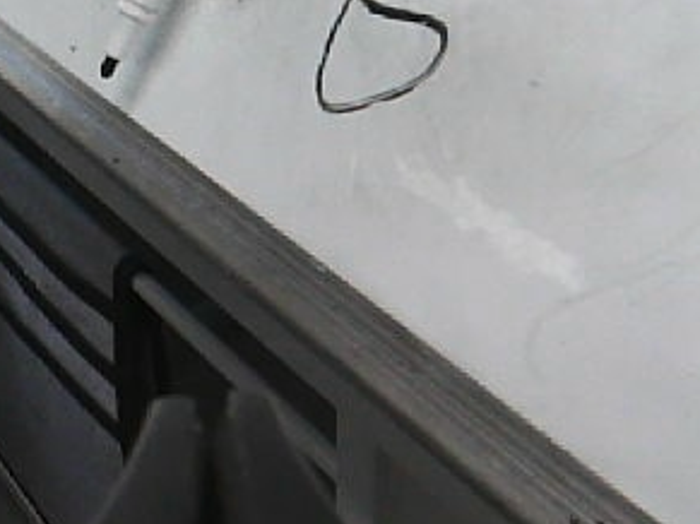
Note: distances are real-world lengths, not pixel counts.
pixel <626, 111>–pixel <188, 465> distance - 20.5 cm
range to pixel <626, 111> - 27.9 cm
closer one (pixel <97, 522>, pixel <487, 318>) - Pixel <97, 522>
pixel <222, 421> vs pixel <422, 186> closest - Pixel <222, 421>
